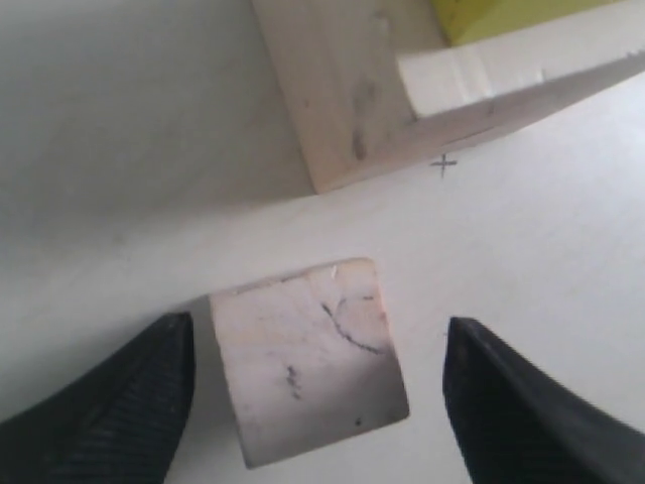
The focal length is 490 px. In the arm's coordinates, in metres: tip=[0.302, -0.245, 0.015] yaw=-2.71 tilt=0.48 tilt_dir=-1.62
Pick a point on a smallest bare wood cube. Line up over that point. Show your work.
Smallest bare wood cube: pixel (301, 357)
Going straight down, the gripper lands at: (327, 351)
Offset right in the image ≈ -0.008 m
Offset up in the image ≈ 0.000 m
Image right, in the arm's axes = (cos(yaw), sin(yaw)) = (cos(-2.71), sin(-2.71)) = (-0.908, -0.418)
Image up, in the arm's axes = (-sin(yaw), cos(yaw)) = (0.418, -0.908)
Move = offset right × image right + offset up × image up = -0.008 × (-0.908, -0.418) + 0.000 × (0.418, -0.908) = (0.007, 0.003) m
Goal = tip + move = (0.302, -0.245) + (0.007, 0.003) = (0.309, -0.242) m
Length of the move = √(0.007² + 0.003²) = 0.008 m
Lined up before the move (within 0.02 m)? 0.008 < 0.02, so yes
